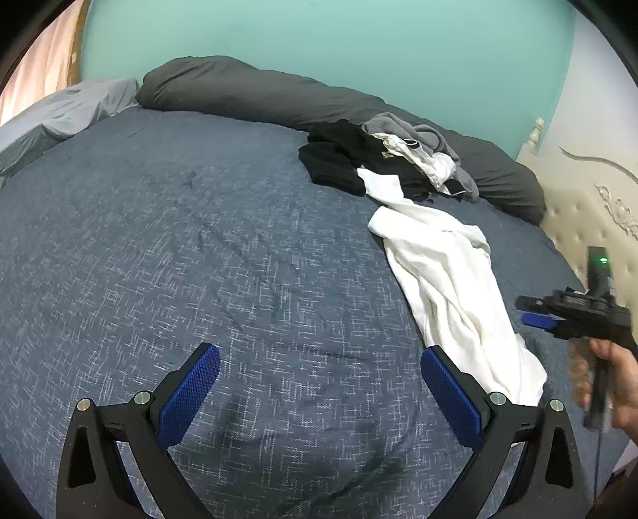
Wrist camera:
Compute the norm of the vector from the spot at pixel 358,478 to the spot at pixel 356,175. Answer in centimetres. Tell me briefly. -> Straight line: 50.3 cm.
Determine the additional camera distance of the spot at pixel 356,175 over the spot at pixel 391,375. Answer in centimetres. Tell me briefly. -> Estimated 26.6 cm.
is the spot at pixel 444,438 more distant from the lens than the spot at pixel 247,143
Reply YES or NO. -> NO.
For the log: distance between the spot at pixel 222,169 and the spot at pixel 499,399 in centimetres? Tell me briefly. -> About 47.3 cm.
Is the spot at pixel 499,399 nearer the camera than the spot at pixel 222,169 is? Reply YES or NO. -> YES.
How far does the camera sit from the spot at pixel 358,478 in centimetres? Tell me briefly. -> Looks like 14.1 cm.
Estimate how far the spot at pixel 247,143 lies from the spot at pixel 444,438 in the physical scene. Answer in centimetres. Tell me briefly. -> Looks like 65.1 cm.
